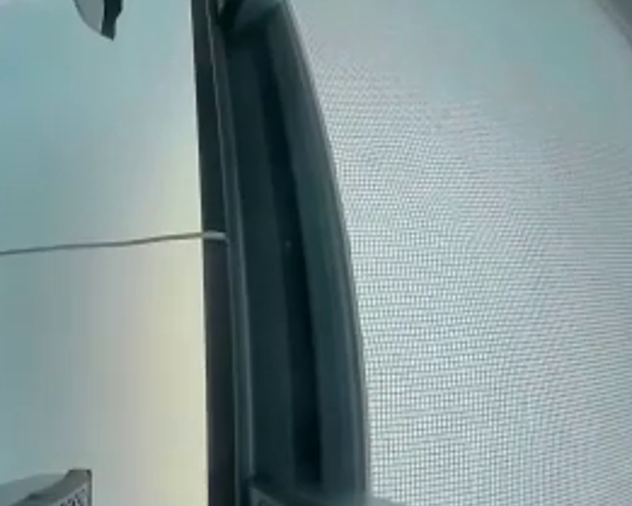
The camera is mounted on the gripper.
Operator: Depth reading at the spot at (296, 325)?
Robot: About 10.6 centimetres
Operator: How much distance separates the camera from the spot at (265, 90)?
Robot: About 12.9 centimetres
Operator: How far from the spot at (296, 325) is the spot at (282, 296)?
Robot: About 0.9 centimetres
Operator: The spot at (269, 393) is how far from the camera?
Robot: About 9.9 centimetres
